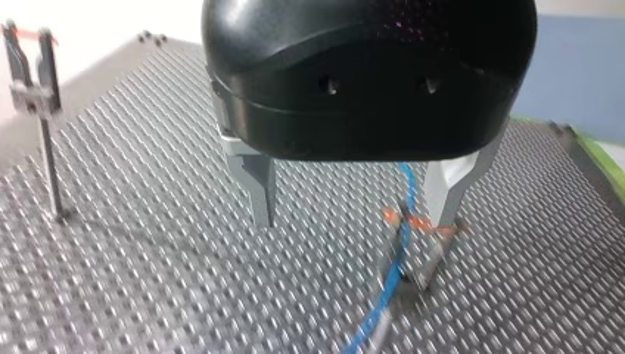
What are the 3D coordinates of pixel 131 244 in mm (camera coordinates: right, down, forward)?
(-166, 48, 402)

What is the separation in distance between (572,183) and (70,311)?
0.657 m

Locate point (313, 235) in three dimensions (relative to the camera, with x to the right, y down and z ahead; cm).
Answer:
(-0.4, 4.5, 45.8)

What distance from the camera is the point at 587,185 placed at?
2.196ft

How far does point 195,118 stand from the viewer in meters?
0.607

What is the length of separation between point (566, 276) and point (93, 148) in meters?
0.539

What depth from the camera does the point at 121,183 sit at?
467mm

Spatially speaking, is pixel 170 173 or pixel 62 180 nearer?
pixel 62 180

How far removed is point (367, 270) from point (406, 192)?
157mm

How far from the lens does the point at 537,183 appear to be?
25.26 inches

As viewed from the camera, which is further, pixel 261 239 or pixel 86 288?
pixel 261 239

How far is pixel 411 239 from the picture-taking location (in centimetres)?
48.1

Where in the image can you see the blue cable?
(398, 261)

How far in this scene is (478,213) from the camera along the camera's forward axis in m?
0.549

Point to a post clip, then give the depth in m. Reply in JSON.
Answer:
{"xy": [414, 224], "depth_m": 0.504}

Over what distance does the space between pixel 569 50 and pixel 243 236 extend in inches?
40.80

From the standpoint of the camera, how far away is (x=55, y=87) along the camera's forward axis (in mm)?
342

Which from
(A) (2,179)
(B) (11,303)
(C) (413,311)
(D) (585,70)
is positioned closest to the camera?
(B) (11,303)

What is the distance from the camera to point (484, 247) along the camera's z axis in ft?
1.628
